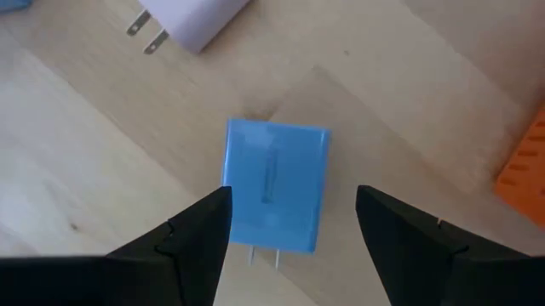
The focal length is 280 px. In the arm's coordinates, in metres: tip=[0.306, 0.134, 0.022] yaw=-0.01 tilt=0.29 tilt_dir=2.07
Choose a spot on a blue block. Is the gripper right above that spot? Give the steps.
Blue block: at (276, 184)
Spot straight below the gripper: (298, 199)
Offset right in the picture ≈ -0.008 m
Offset up in the picture ≈ 0.007 m
Picture right, in the arm's axes = (cos(yaw), sin(yaw)) = (cos(-0.01), sin(-0.01)) = (1.000, -0.010)
Picture up, in the arm's axes = (-sin(yaw), cos(yaw)) = (0.010, 1.000)
Move = offset right · picture right + offset up · picture up = -0.008 · (1.000, -0.010) + 0.007 · (0.010, 1.000) = (-0.008, 0.007) m
New position = tip + move = (0.306, 0.134) + (-0.008, 0.007) = (0.298, 0.141) m
Distance to move = √((-0.008)² + 0.007²) = 0.011 m
Lined up (within 0.02 m)? 0.011 < 0.02, so yes
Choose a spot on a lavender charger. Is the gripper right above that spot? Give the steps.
Lavender charger: at (203, 19)
Spot straight below the gripper: (298, 199)
Offset right in the picture ≈ -0.043 m
Offset up in the picture ≈ 0.075 m
Picture right, in the arm's axes = (cos(yaw), sin(yaw)) = (cos(-0.01), sin(-0.01)) = (1.000, -0.010)
Picture up, in the arm's axes = (-sin(yaw), cos(yaw)) = (0.010, 1.000)
Move = offset right · picture right + offset up · picture up = -0.043 · (1.000, -0.010) + 0.075 · (0.010, 1.000) = (-0.042, 0.075) m
New position = tip + move = (0.306, 0.134) + (-0.042, 0.075) = (0.264, 0.209) m
Distance to move = √((-0.042)² + 0.075²) = 0.086 m
Lined up (within 0.02 m)? 0.086 ≥ 0.02, so no
